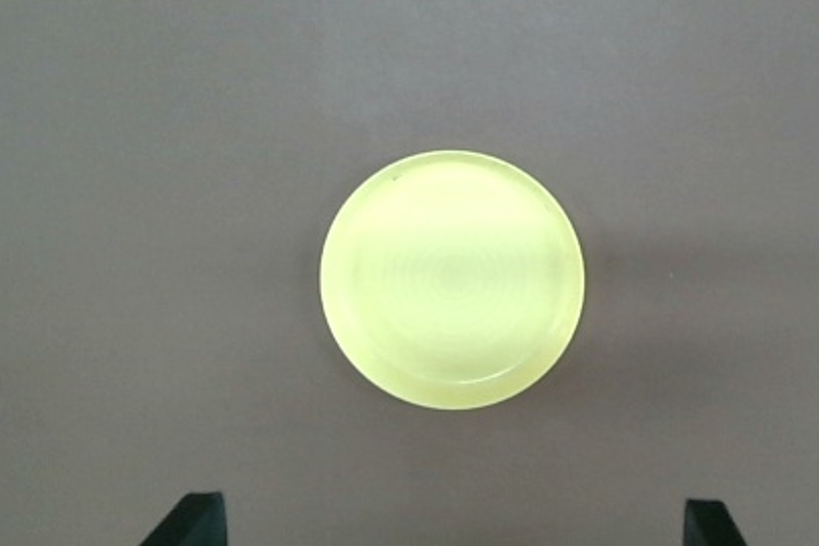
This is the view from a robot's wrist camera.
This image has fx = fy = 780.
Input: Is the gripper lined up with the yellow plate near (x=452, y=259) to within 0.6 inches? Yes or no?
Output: No.
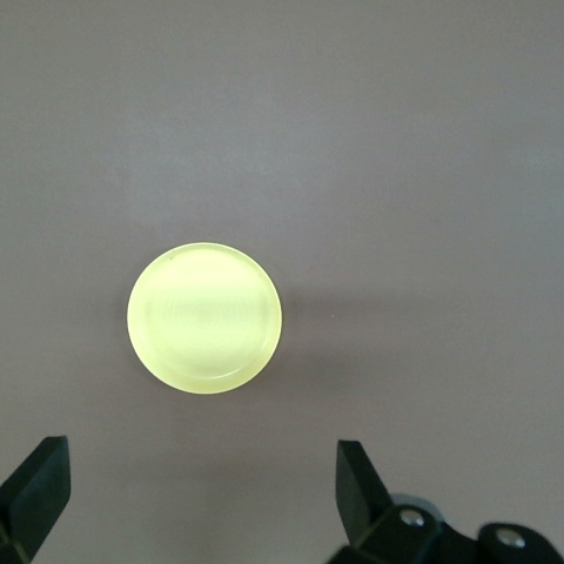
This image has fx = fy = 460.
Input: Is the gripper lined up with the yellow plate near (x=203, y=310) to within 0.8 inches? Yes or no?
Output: No.
